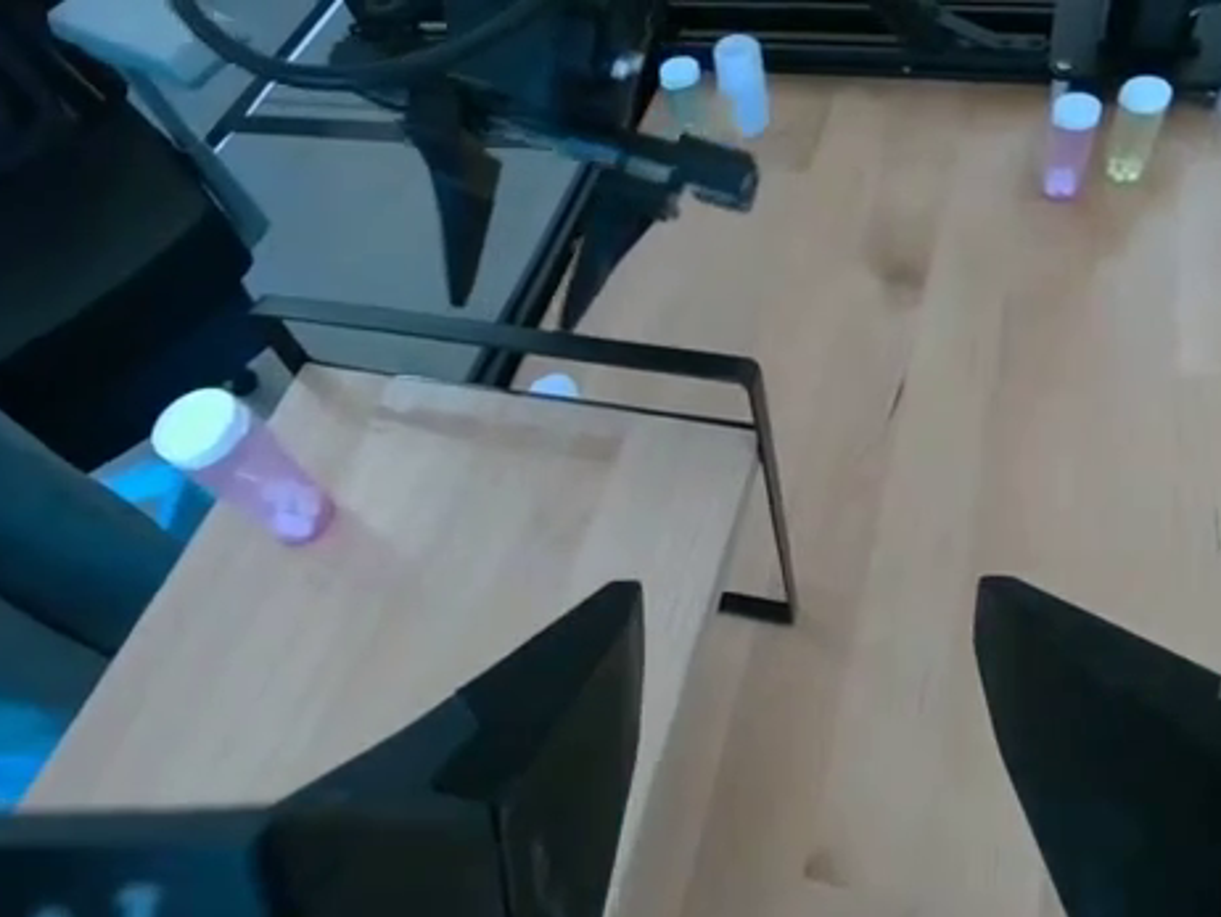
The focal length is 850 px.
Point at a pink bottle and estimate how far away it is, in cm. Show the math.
Location: (218, 445)
Edge pixels: (170, 407), (329, 521)
Apparent span = √((329 - 170)² + (521 - 407)²) = 196 px
True span ≈ 6.5 cm
Distance from the camera = focal length × true span / apparent span = 850 × 6.5 / 196 = 28.2 cm
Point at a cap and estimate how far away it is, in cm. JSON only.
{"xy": [1074, 109], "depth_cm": 49.9}
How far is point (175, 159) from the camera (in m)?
1.05
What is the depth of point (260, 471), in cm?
27.5
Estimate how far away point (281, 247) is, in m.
1.94
